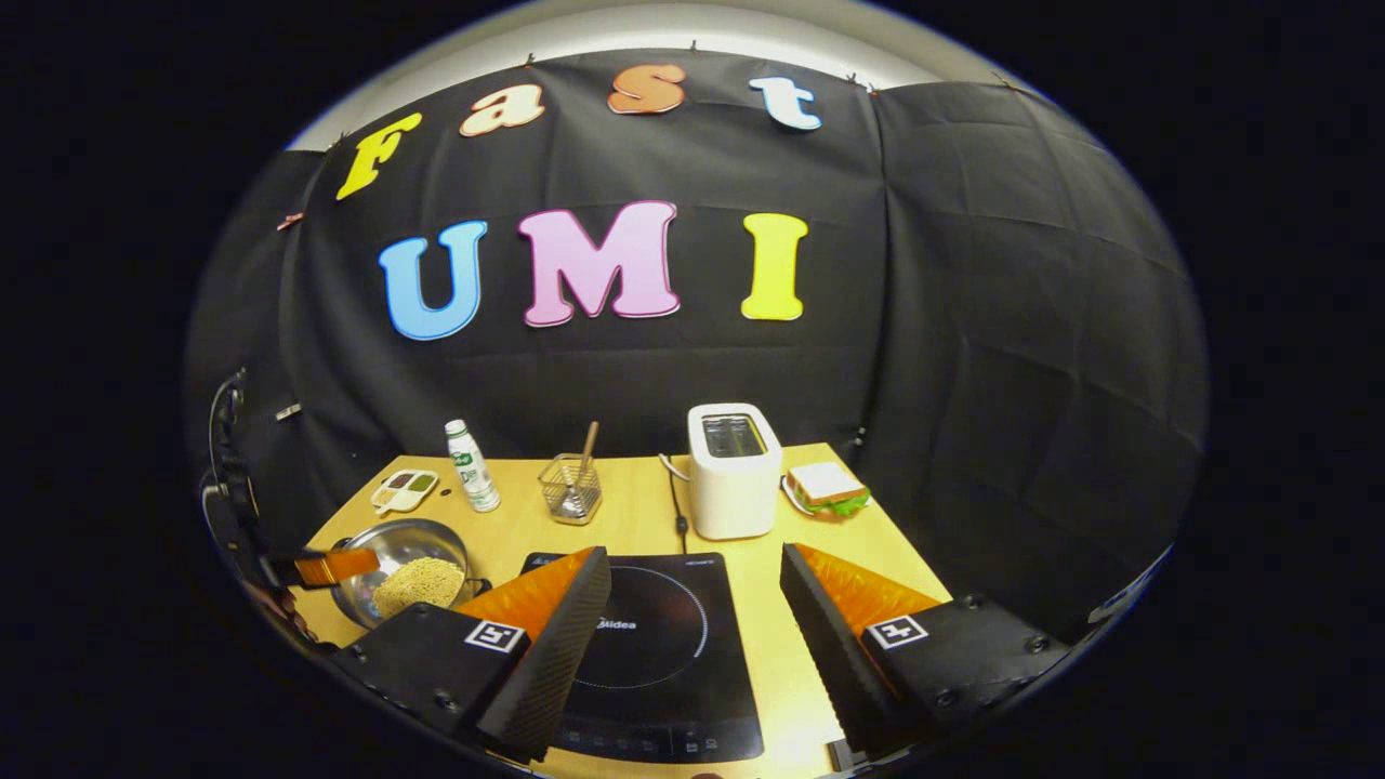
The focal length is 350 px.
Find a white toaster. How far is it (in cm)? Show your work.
Location: (733, 445)
Endpoints: (691, 472), (780, 470)
Span in the image = √((780 − 691)² + (472 − 470)²) = 89 px
Real span ≈ 12.1 cm
Depth = focal length × real span ÷ span in the image = 350 × 12.1 ÷ 89 = 47.6 cm
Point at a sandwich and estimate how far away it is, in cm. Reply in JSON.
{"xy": [825, 488], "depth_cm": 53.1}
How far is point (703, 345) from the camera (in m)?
0.91
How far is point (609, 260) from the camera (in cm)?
79.1
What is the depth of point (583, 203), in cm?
72.9
